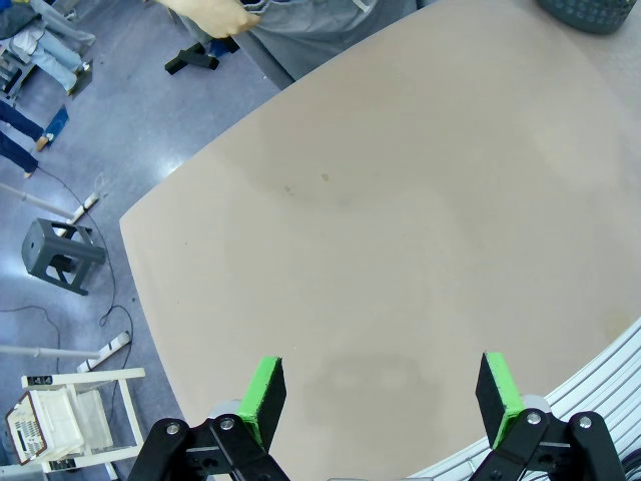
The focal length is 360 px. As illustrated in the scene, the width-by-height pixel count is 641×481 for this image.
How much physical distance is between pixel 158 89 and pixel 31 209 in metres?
1.496

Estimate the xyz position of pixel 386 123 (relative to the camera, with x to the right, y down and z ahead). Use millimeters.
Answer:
(93, -171, 485)

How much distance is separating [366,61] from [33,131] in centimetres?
298.5

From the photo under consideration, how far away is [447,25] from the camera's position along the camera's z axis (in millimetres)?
492

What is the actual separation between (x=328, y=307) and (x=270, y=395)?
1.112 ft

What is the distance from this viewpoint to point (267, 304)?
478 mm

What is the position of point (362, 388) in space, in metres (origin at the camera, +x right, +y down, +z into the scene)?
(0.051, 0.173, 0.414)

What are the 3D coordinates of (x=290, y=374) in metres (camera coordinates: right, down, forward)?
(-0.038, 0.166, 0.445)

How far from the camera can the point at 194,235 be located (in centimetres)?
54.4

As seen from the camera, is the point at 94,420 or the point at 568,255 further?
the point at 94,420

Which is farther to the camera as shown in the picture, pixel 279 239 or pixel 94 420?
pixel 94 420

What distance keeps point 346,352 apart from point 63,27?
3567 millimetres

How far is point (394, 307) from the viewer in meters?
0.425

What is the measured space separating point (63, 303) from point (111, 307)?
52.0 cm

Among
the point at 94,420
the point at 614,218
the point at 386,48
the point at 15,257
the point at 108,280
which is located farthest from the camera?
the point at 15,257

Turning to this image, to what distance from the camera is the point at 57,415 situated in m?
1.060

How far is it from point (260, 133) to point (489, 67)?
369 millimetres

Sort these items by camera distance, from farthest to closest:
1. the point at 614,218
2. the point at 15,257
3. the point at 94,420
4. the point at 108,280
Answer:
the point at 15,257 > the point at 108,280 > the point at 94,420 > the point at 614,218

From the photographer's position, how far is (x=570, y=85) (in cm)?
41.0

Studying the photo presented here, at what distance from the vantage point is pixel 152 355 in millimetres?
1560

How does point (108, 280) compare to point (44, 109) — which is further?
point (44, 109)

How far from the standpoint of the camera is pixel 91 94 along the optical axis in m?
2.282

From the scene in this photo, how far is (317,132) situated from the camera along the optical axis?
0.515 meters
